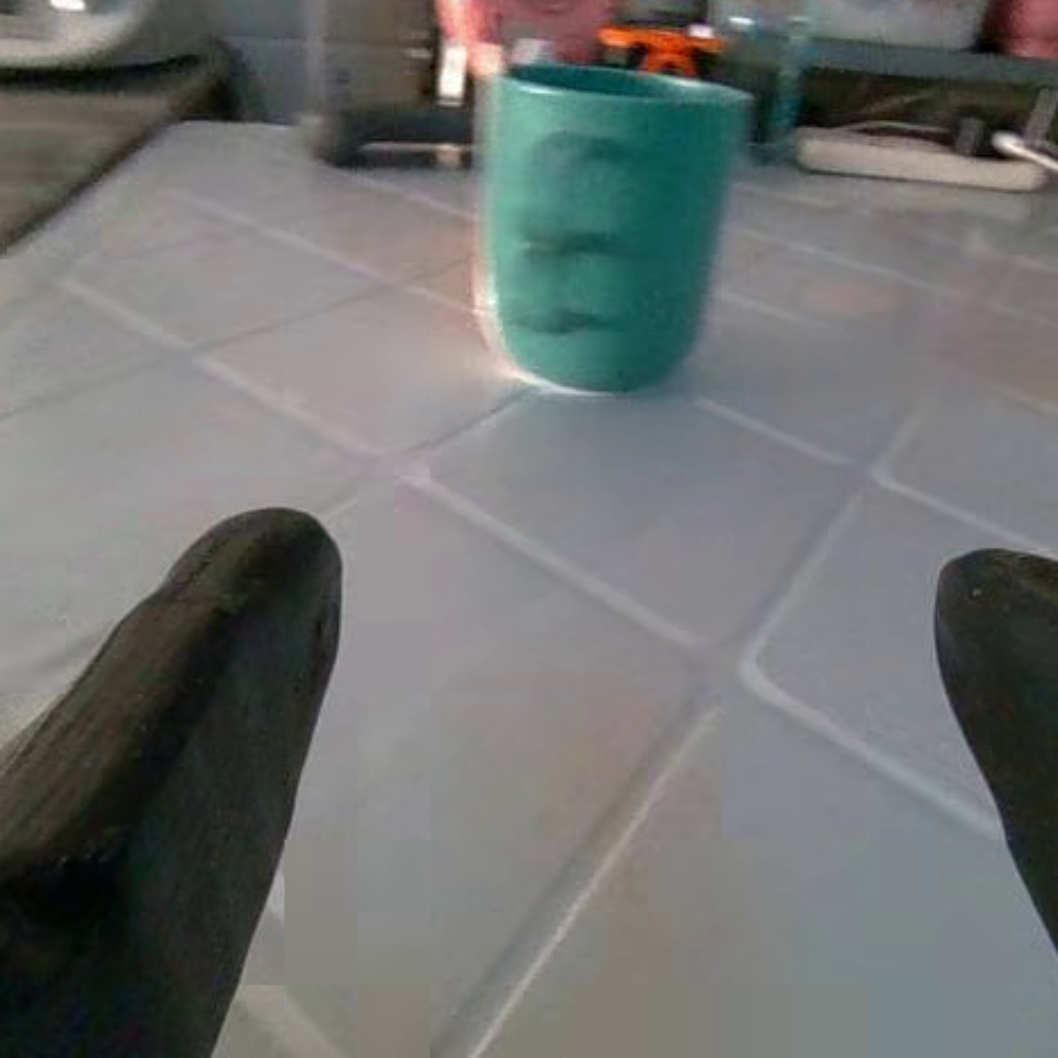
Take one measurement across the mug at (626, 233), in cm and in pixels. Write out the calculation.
Real span ~ 7.2 cm
Edges: (481, 209), (717, 248)
Span in pixels = sqrt((717 - 481)**2 + (248 - 209)**2) = 239 px
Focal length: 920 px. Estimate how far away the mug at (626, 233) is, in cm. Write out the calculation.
Distance = focal length * real span / span in pixels = 920 * 7.2 / 239 = 27.7 cm
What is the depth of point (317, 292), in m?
0.370
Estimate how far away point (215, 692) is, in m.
0.068
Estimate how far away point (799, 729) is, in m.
0.182
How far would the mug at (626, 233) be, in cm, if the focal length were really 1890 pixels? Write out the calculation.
Distance = focal length * real span / span in pixels = 1890 * 7.2 / 239 = 56.9 cm
